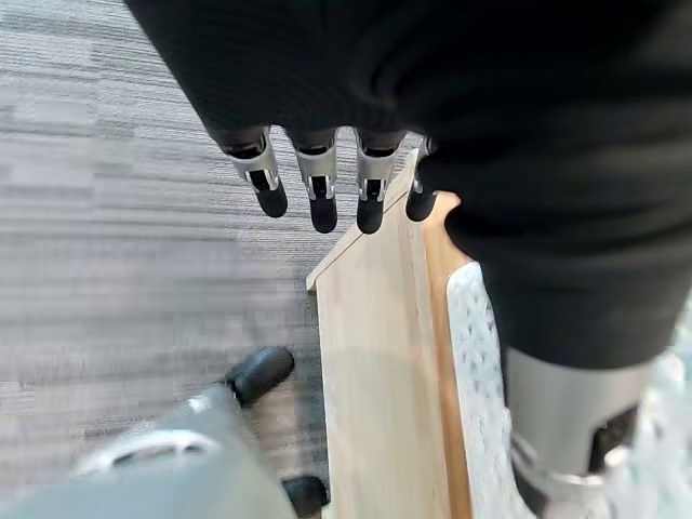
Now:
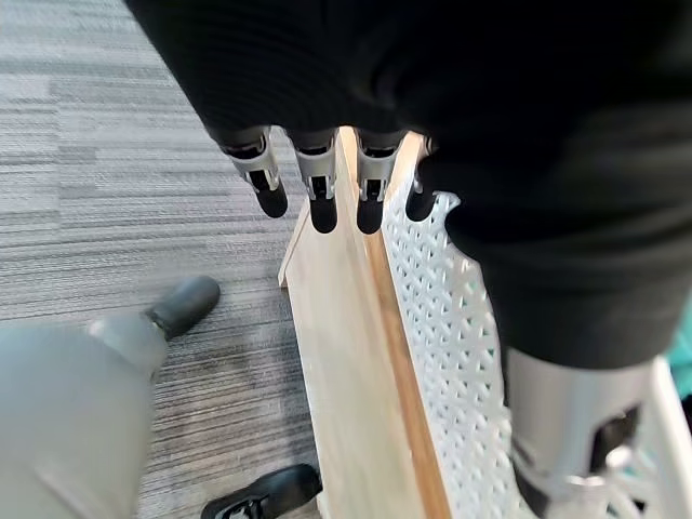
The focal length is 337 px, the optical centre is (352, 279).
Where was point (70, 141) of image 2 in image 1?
[109, 114]
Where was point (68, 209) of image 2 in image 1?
[102, 187]
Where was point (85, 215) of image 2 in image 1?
[119, 195]
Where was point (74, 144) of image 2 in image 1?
[112, 118]
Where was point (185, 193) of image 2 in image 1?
[221, 182]
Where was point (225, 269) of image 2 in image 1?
[254, 267]
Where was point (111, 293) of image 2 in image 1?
[138, 280]
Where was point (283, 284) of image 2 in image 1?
[312, 289]
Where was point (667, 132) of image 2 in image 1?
on the gripper
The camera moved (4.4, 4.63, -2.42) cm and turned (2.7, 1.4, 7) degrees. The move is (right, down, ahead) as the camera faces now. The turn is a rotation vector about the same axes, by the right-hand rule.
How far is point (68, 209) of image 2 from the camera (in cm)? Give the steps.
In image 1: (102, 187)
Lens distortion: small
Without the rotation = (102, 187) rotated by (-2.7, -1.4, -7) degrees = (83, 234)
Shift in y = 234 - 209 = 25 px
Pixels from centre = 234 - 279 = -45 px
Depth = (focal length * move down - pixels from centre * move ahead) / shift = (337 * 4.63 - (-45) * (-2.42)) / 25 = (1560.31 - 108.9) / 25 = 1451.41 / 25 = 58.1 cm
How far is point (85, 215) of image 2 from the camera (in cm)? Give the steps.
In image 1: (119, 195)
Lens distortion: small
Without the rotation = (119, 195) rotated by (-2.7, -1.4, -7) degrees = (101, 240)
Shift in y = 240 - 215 = 25 px
Pixels from centre = 240 - 279 = -39 px
Depth = (focal length * move down - pixels from centre * move ahead) / shift = (337 * 4.63 - (-39) * (-2.42)) / 25 = (1560.31 - 94.38) / 25 = 1465.93 / 25 = 58.6 cm
